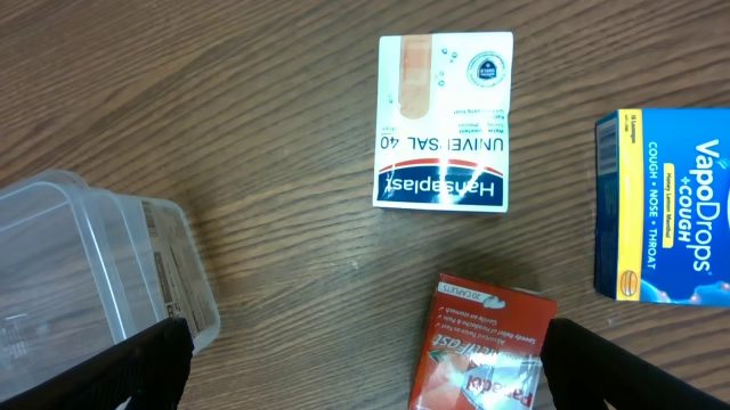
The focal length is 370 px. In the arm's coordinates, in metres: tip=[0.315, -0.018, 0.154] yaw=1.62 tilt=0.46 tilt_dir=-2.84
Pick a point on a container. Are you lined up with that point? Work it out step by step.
Container: at (103, 272)
Going straight down, the gripper lands at: (391, 258)
Offset right in the image ≈ -0.134 m
Offset up in the image ≈ 0.002 m
Image right, in the arm's axes = (cos(yaw), sin(yaw)) = (cos(1.62), sin(1.62)) = (-0.049, 0.999)
Image up, in the arm's axes = (-sin(yaw), cos(yaw)) = (-0.999, -0.049)
Move = offset right × image right + offset up × image up = -0.134 × (-0.049, 0.999) + 0.002 × (-0.999, -0.049) = (0.005, -0.134) m
New position = tip + move = (0.315, -0.018) + (0.005, -0.134) = (0.320, -0.152) m
Length of the move = √(0.005² + (-0.134)²) = 0.134 m
Lined up (within 0.02 m)? 0.134 ≥ 0.02, so no
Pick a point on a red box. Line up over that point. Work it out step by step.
Red box: at (480, 366)
Going straight down, the gripper lands at: (391, 258)
Offset right in the image ≈ 0.055 m
Offset up in the image ≈ -0.059 m
Image right, in the arm's axes = (cos(yaw), sin(yaw)) = (cos(1.62), sin(1.62)) = (-0.049, 0.999)
Image up, in the arm's axes = (-sin(yaw), cos(yaw)) = (-0.999, -0.049)
Move = offset right × image right + offset up × image up = 0.055 × (-0.049, 0.999) + (-0.059) × (-0.999, -0.049) = (0.056, 0.058) m
New position = tip + move = (0.315, -0.018) + (0.056, 0.058) = (0.371, 0.040) m
Length of the move = √(0.056² + 0.058²) = 0.081 m
Already lined up (within 0.02 m)? 0.081 ≥ 0.02, so no
